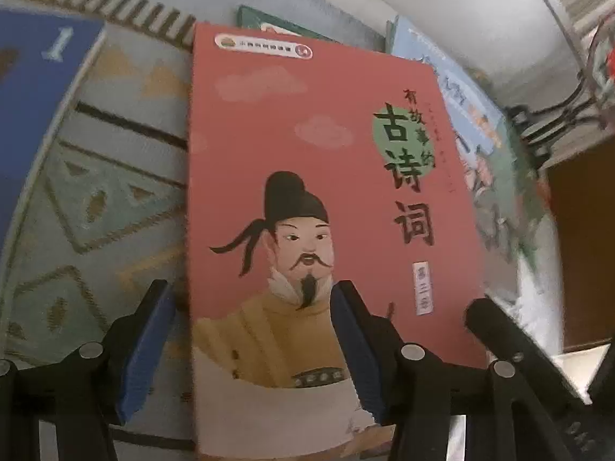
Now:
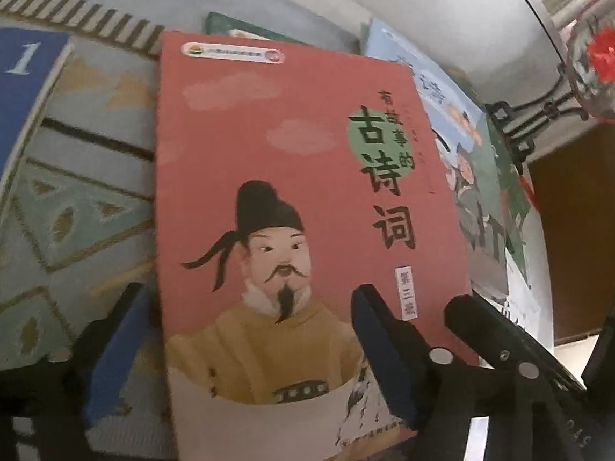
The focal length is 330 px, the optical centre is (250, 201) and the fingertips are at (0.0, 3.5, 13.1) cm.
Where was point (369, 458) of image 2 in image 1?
[376, 448]
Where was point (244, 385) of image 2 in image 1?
[265, 369]
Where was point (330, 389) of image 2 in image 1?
[346, 376]
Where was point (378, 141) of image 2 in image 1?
[401, 139]
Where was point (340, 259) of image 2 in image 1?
[361, 251]
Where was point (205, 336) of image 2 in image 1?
[230, 319]
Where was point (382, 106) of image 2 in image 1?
[406, 104]
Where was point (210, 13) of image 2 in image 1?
[240, 6]
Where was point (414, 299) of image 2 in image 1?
[430, 294]
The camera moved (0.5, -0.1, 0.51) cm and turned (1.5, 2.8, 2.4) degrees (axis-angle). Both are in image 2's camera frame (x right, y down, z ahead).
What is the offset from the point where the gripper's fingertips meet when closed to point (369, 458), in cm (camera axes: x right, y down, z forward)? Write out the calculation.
In image 1: (376, 448)
Lens distortion: too large to triangulate
Depth: about 12.9 cm
Right of the camera: about 6.4 cm
Down from the camera: about 13.8 cm
From the fingertips = (right, down, depth) - fingertips = (6.4, 13.8, 12.9) - (0.0, 3.5, 13.1) = (6.4, 10.3, -0.2) cm
Between the fingers? no
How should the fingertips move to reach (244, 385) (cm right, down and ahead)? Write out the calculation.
In image 1: (265, 369)
Lens distortion: too large to triangulate
Depth: about 11.2 cm
Right of the camera: about -0.2 cm
Down from the camera: about 7.0 cm
From the fingertips = (right, down, depth) - fingertips = (-0.2, 7.0, 11.2) - (0.0, 3.5, 13.1) = (-0.2, 3.5, -1.9) cm
Between the fingers? no
